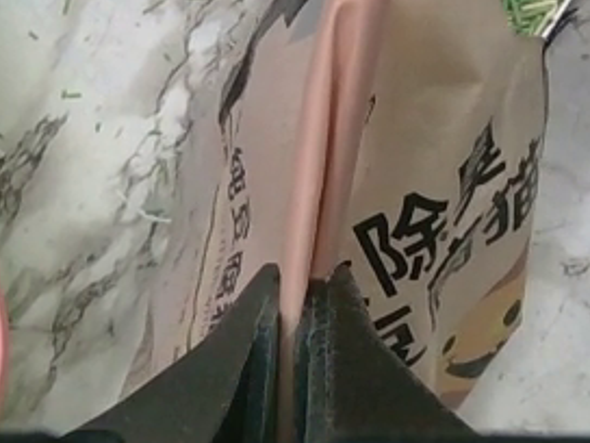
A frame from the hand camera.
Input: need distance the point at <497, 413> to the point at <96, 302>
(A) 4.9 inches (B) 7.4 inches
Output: (B) 7.4 inches
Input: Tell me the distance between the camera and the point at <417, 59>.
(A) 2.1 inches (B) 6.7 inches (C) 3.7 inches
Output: (B) 6.7 inches
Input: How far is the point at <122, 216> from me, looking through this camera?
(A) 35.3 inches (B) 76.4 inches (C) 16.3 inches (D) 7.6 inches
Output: (C) 16.3 inches
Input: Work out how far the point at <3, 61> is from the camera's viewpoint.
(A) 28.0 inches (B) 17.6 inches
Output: (B) 17.6 inches
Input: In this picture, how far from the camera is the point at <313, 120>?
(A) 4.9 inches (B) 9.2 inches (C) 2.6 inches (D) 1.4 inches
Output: (A) 4.9 inches
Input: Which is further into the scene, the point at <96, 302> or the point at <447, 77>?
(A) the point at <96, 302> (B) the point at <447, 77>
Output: (A) the point at <96, 302>
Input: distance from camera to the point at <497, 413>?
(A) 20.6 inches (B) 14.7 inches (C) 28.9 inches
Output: (B) 14.7 inches
